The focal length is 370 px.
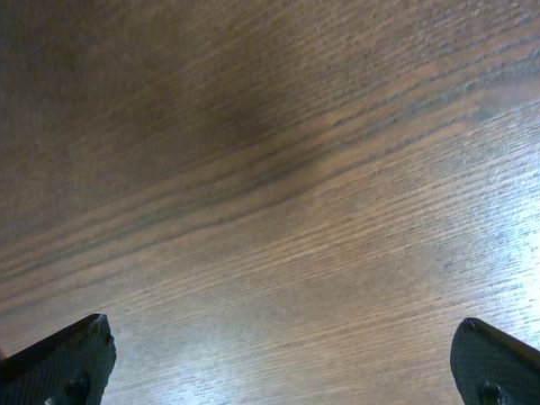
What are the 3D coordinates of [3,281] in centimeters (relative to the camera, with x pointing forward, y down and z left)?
(22.6, 4.8, 16.1)

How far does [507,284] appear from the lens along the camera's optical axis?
0.15 metres

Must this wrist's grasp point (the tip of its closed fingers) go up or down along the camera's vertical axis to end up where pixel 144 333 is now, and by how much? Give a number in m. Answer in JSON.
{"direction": "down", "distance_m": 0.041}

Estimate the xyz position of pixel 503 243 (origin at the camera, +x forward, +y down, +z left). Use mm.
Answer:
(150, 17, -99)

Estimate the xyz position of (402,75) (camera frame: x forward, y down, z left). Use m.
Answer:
(0.141, -0.050, -0.052)

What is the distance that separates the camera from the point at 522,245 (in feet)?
0.49

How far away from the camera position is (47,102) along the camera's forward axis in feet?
0.60

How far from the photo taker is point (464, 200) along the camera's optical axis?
0.490 feet

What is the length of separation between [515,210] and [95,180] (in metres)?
0.20

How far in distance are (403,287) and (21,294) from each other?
0.22 m

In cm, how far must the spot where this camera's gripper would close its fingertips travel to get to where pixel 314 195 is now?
8.0

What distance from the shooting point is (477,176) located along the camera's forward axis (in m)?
0.14

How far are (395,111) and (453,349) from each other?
0.300 ft

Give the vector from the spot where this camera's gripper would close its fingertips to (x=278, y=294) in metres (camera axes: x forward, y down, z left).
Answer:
(0.088, 0.011, -0.001)

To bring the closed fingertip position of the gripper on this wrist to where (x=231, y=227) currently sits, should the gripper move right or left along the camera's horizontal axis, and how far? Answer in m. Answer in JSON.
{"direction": "left", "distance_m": 0.022}

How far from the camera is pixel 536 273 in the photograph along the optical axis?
151mm

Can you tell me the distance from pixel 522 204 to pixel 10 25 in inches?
9.57

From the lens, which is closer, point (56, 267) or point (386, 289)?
point (386, 289)

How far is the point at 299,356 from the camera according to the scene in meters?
0.19

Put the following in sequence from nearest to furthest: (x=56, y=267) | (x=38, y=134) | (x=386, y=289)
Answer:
(x=386, y=289)
(x=38, y=134)
(x=56, y=267)

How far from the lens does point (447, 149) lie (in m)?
0.14

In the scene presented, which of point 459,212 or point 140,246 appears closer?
point 459,212

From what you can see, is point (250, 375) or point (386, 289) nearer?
point (386, 289)

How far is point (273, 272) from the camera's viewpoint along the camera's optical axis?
0.591ft

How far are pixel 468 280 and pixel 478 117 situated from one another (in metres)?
0.07

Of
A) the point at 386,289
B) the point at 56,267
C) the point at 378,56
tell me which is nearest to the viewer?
the point at 378,56

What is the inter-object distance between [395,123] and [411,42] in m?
0.03
